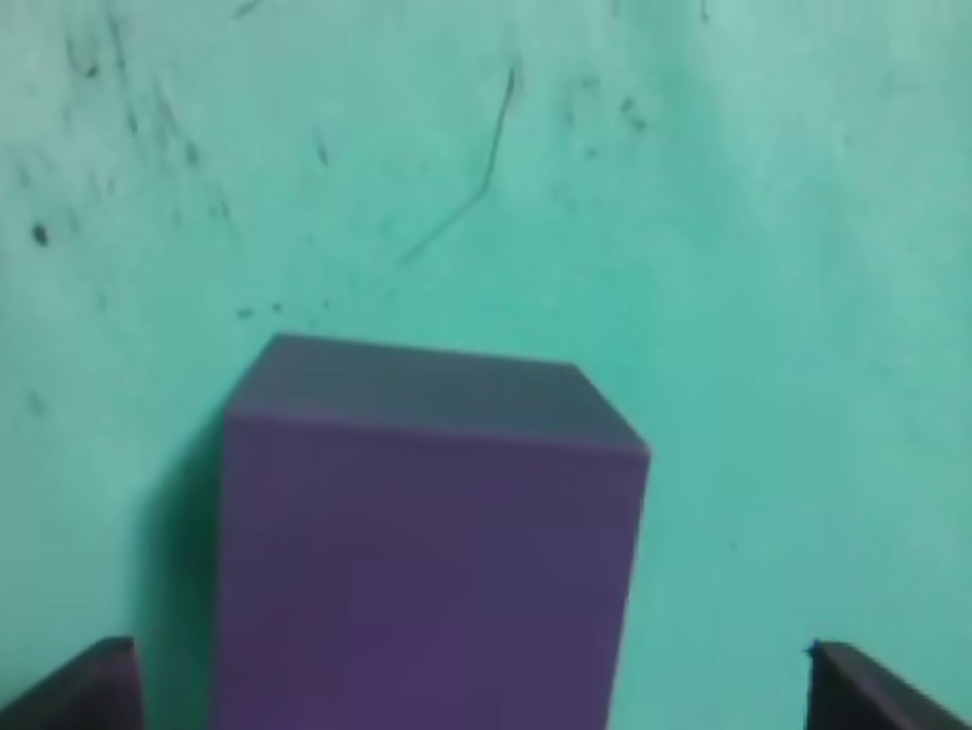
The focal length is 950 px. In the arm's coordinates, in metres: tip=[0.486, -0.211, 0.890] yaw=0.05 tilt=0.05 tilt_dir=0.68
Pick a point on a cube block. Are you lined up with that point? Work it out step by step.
Cube block: at (414, 614)
Where the gripper would land: (464, 613)
Gap right in the picture ≈ -0.006 m
Gap up in the picture ≈ 0.000 m
Picture right, in the arm's axes = (cos(yaw), sin(yaw)) = (cos(0.05), sin(0.05)) = (0.999, 0.050)
Picture up, in the arm's axes = (-sin(yaw), cos(yaw)) = (-0.050, 0.999)
Move = gap right * picture right + gap up * picture up = -0.006 * (0.999, 0.050) + 0.000 * (-0.050, 0.999) = (-0.006, 0.000) m
New position = tip + move = (0.486, -0.211) + (-0.006, 0.000) = (0.480, -0.211) m
Distance to move = sqrt((-0.006)^2 + 0.000^2) = 0.006 m
Lined up (within 0.02 m)? 0.006 < 0.02, so yes
